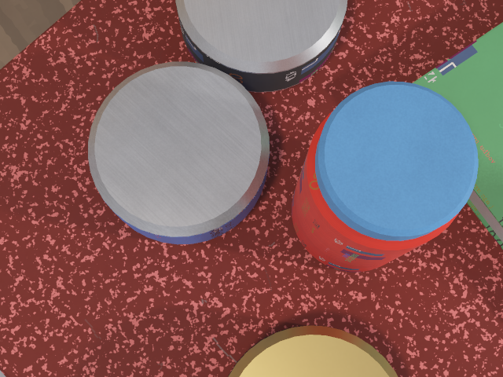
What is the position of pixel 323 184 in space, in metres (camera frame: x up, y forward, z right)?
(0.002, 0.245, 0.025)

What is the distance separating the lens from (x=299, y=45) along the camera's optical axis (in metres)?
0.336

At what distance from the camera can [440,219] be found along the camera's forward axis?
240 mm

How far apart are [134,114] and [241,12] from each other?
0.235 feet

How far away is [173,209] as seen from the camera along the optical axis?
31.9 cm

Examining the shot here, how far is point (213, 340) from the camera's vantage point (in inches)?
13.45

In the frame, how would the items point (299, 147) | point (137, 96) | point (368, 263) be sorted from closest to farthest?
1. point (368, 263)
2. point (137, 96)
3. point (299, 147)

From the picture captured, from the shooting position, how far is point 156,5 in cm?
37.8

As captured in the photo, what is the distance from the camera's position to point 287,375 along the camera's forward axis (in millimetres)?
305

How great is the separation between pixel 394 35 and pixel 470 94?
5.4 centimetres

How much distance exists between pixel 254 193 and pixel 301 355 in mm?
75

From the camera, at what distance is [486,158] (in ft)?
1.124

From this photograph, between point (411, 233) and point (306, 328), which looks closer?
point (411, 233)

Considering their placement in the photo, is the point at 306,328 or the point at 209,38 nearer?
the point at 306,328

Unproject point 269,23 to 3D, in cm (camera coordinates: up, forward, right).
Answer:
(7.9, 33.9, 0.9)

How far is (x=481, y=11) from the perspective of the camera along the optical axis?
0.379 meters

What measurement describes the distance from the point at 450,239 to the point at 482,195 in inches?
1.12
